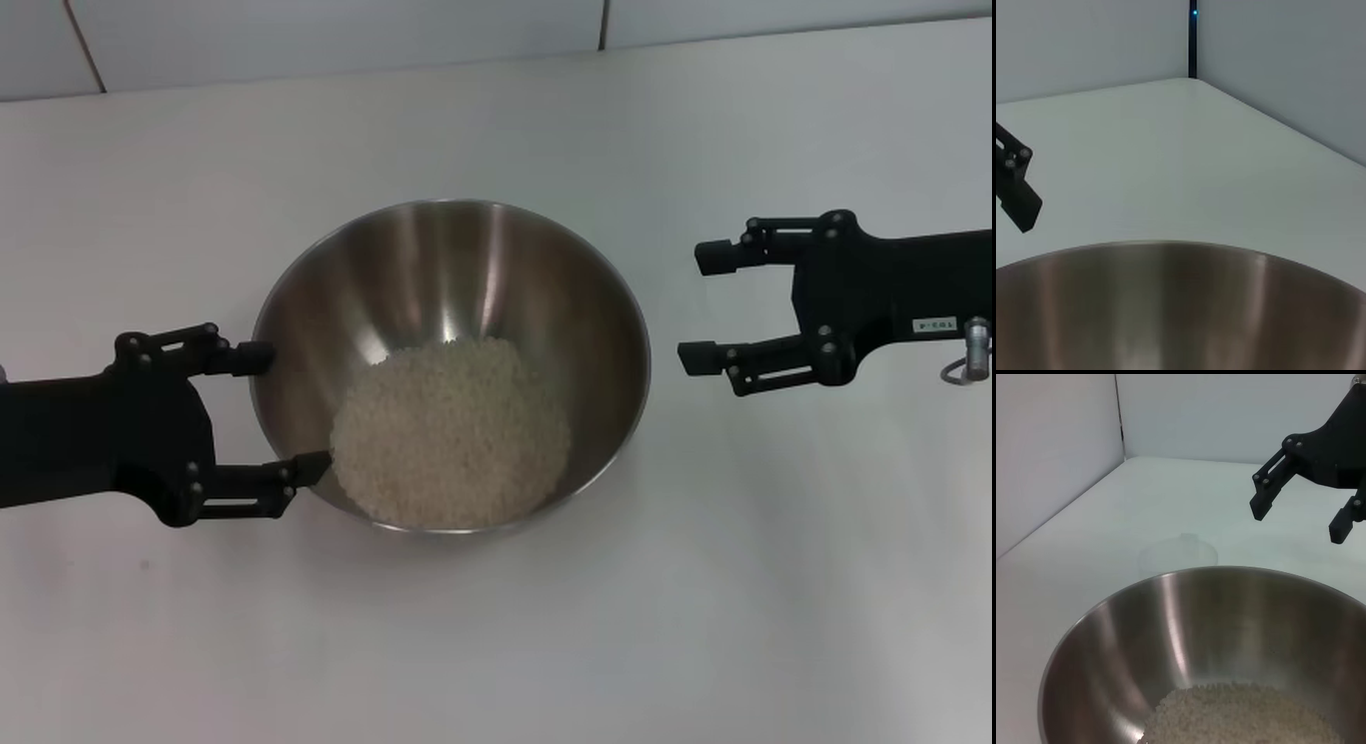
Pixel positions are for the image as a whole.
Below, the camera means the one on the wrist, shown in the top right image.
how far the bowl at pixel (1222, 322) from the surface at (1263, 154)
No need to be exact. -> That's roughly 15in.
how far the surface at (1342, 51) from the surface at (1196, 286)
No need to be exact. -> That's roughly 15in.
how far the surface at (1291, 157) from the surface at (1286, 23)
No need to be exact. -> That's roughly 5in.
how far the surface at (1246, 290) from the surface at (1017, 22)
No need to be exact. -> That's roughly 22in.
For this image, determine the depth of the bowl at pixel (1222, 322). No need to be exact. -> 16in.
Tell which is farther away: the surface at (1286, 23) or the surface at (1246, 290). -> The surface at (1286, 23) is further away.
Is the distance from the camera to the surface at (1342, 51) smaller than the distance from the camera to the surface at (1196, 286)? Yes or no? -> no
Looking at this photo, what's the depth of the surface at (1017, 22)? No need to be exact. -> About 34in.
